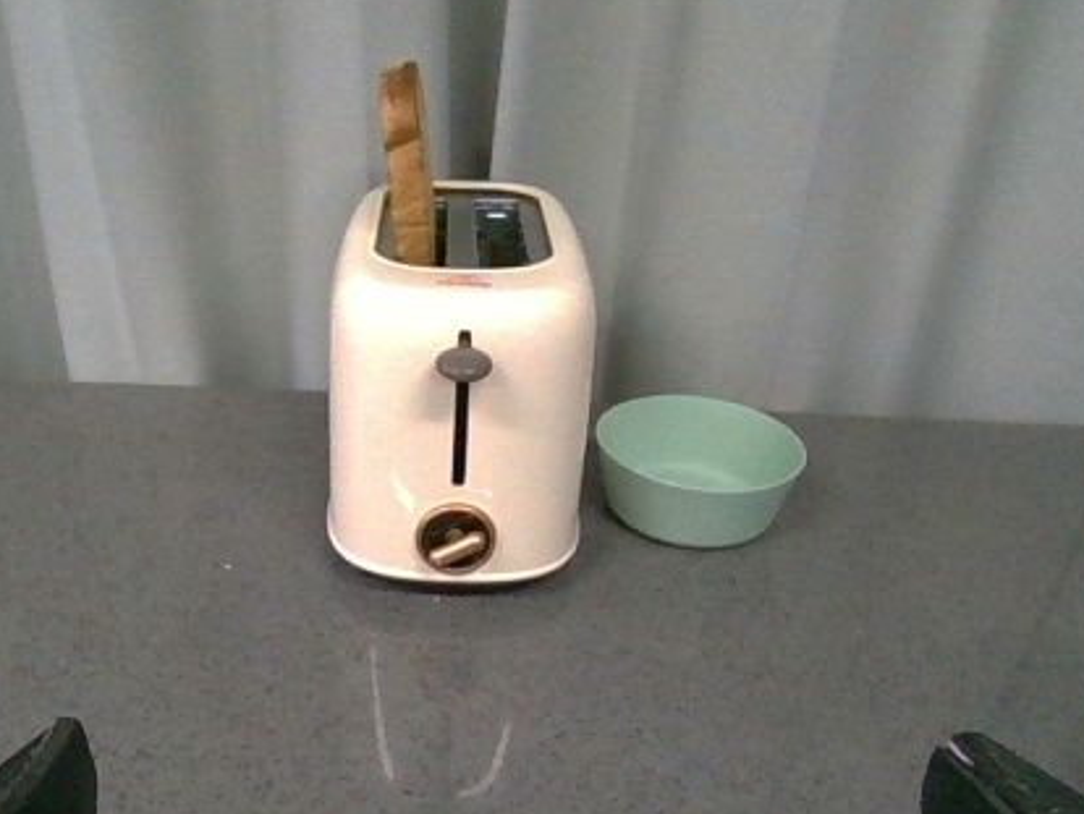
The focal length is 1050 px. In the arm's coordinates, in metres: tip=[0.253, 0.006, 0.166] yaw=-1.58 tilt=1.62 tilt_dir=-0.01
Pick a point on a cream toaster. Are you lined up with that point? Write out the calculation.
Cream toaster: pixel (464, 359)
Going straight down, the gripper lands: below the picture
Error right in the picture ~ 0.019 m
Error up in the picture ~ 0.362 m
Picture right, in the arm's axes = (cos(yaw), sin(yaw)) = (cos(-1.58), sin(-1.58)) = (-0.009, -1.000)
Picture up, in the arm's axes = (-sin(yaw), cos(yaw)) = (1.000, -0.009)
Move = error right * picture right + error up * picture up = 0.019 * (-0.009, -1.000) + 0.362 * (1.000, -0.009) = (0.362, -0.022) m
New position = tip + move = (0.253, 0.006) + (0.362, -0.022) = (0.615, -0.016) m
Length of the move = sqrt(0.362**2 + (-0.022)**2) = 0.363 m
Lined up (within 0.02 m)? 0.363 >= 0.02, so no
